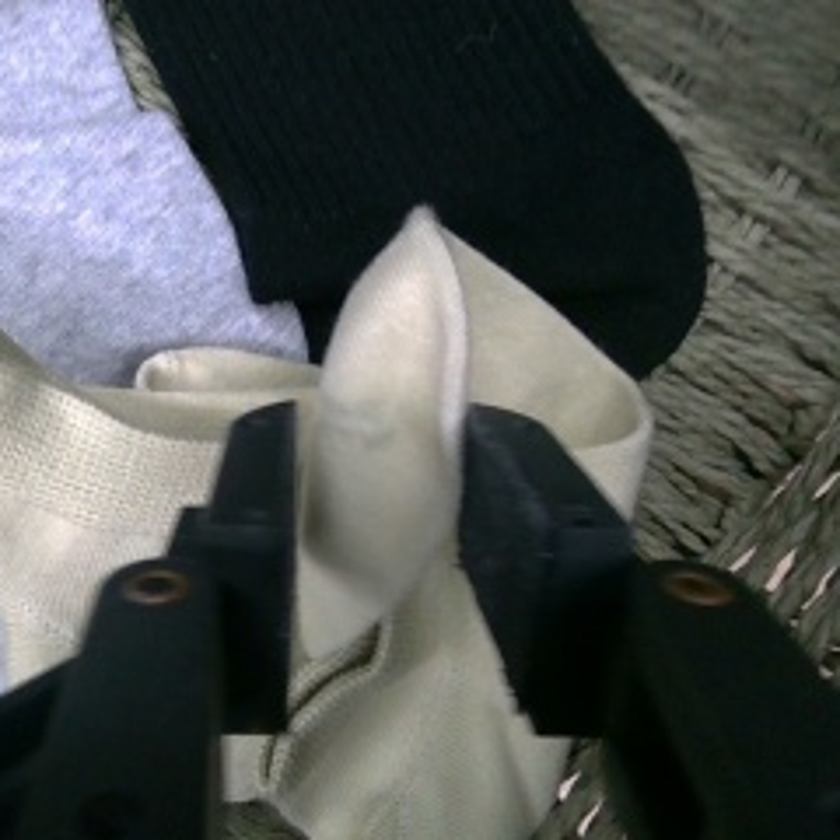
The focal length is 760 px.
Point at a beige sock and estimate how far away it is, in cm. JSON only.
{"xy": [64, 467], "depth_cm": 11.7}
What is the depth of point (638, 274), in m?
0.138
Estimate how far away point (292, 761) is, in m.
0.136
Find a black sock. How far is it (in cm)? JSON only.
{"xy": [369, 110], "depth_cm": 14.0}
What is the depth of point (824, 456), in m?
0.138
